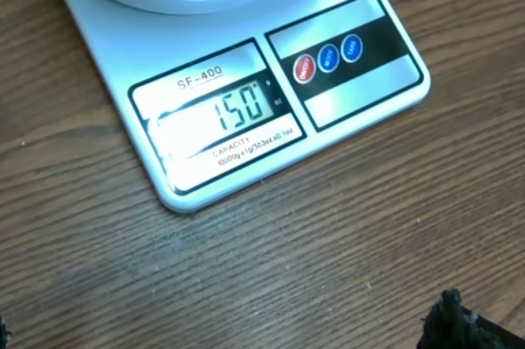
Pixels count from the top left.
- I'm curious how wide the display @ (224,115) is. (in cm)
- 2.1 centimeters
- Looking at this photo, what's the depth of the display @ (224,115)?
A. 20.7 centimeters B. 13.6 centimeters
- A.
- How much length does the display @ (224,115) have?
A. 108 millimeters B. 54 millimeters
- B.
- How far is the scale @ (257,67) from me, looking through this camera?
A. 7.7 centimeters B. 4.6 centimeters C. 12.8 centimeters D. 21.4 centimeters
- D.
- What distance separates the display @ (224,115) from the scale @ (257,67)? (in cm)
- 2.9 centimeters
